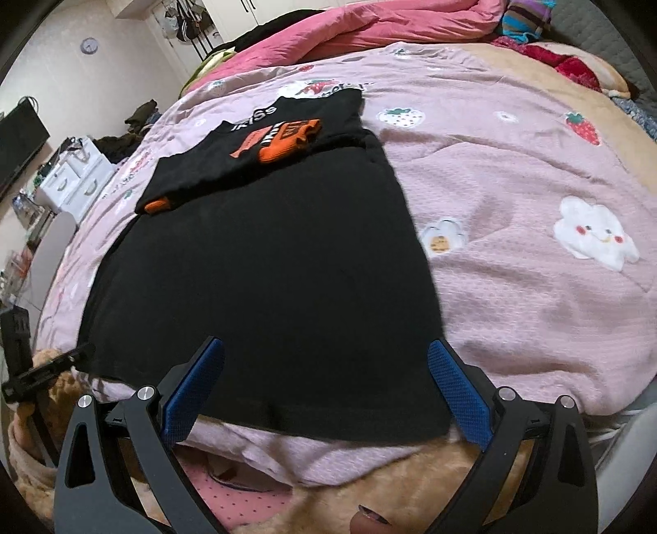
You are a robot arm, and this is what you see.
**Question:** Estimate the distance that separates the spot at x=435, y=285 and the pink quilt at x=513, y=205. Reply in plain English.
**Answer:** I'd say 10 cm.

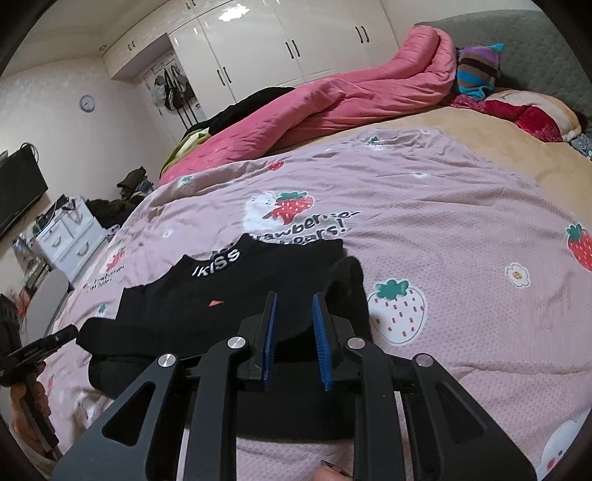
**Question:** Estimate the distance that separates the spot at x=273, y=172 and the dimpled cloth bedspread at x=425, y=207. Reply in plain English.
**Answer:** I'd say 43 cm.

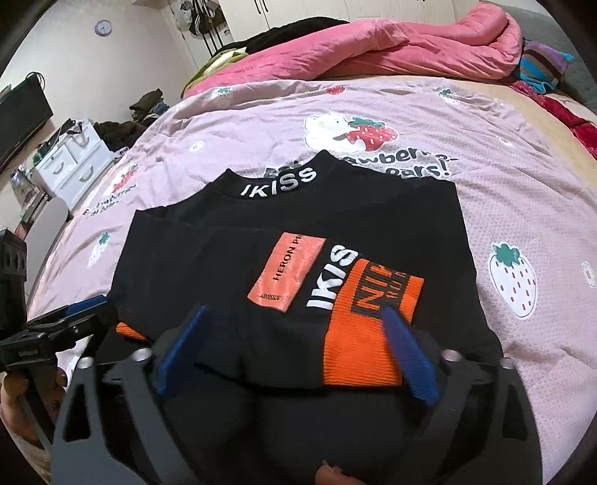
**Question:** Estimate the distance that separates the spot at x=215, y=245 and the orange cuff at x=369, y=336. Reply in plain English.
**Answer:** I'd say 17 cm.

